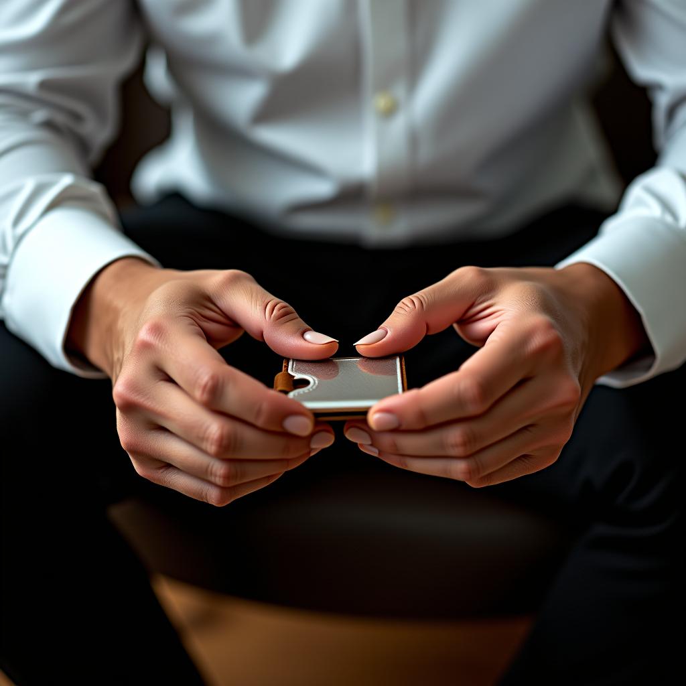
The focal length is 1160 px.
how far away is pixel column 313, row 274 from the leather wallet at column 342, row 383
Round it. Spell it out. -> eleven inches
depth of the leather wallet
Round it. Spell it out. -> twenty-four inches
Does the camera see pixel column 313, row 274 from a shorter distance than pixel column 227, row 331? True or false? -> false
Q: distance between pixel column 56, row 110 and pixel column 227, row 331? Round it. Spell it out. -> twelve inches
